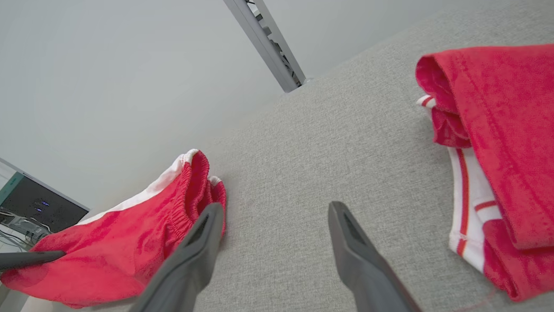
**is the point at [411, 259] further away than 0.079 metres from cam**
Yes.

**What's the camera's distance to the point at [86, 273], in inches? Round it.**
11 inches.

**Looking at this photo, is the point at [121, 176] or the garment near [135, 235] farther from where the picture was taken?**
The point at [121, 176].

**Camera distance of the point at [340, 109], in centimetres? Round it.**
29 centimetres.

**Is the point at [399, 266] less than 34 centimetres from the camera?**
Yes.

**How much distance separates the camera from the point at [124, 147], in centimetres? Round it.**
82 centimetres.

